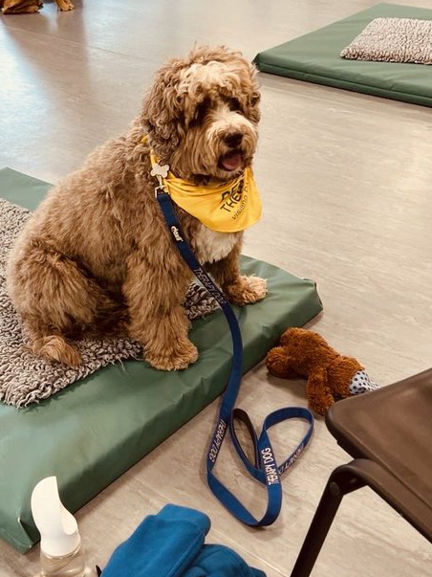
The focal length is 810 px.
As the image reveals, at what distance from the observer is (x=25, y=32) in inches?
189

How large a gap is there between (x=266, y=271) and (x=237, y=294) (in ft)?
0.66

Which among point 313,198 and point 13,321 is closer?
point 13,321

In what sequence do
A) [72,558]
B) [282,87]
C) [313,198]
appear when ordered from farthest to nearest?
[282,87], [313,198], [72,558]

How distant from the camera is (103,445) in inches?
69.5

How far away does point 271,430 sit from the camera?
194 centimetres

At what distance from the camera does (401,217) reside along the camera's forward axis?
2.81m

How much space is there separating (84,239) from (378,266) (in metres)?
1.00

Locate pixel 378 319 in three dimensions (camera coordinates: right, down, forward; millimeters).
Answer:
(447, 85, 2295)

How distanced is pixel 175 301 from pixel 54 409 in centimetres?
39

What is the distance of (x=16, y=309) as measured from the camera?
2127 mm

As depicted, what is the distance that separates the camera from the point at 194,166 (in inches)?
69.8

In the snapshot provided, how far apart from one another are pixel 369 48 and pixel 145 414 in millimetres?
2730

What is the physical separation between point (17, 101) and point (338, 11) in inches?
82.1

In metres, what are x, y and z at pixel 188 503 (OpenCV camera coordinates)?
(-0.06, 0.46, 1.73)

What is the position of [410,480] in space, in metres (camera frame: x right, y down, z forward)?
(0.24, 0.24, 1.01)

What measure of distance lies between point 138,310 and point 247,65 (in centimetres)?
63

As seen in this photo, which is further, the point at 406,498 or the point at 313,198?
the point at 313,198

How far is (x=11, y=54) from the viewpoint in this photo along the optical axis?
447 cm

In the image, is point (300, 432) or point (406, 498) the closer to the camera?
point (406, 498)

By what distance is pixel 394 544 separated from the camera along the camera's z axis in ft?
5.42

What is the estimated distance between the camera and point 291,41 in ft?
13.8

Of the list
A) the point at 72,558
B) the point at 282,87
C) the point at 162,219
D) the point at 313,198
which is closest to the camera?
the point at 72,558
